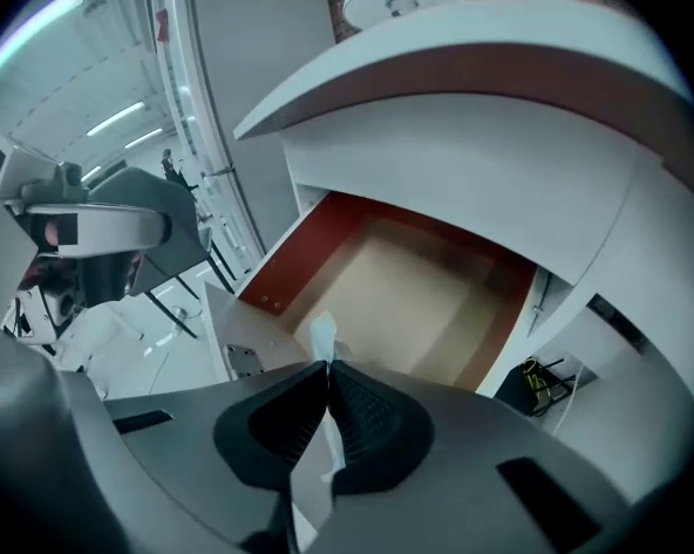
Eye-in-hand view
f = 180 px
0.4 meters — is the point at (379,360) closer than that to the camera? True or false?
True.
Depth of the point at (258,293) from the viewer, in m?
About 0.251 meters.
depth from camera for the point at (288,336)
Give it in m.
About 0.263 meters.
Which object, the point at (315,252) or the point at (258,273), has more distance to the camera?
The point at (315,252).
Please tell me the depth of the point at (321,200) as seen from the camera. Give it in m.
About 0.255 meters.
